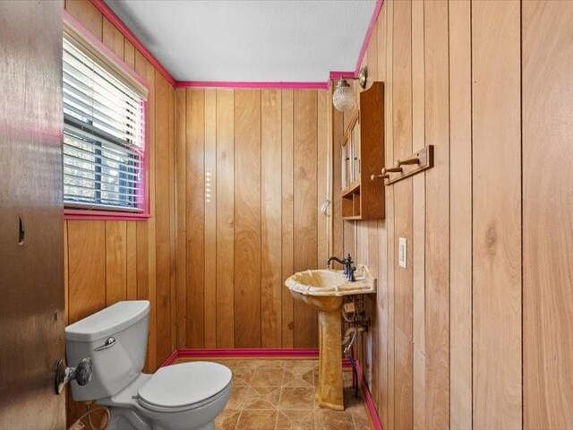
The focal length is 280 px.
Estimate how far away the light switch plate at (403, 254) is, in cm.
115.6
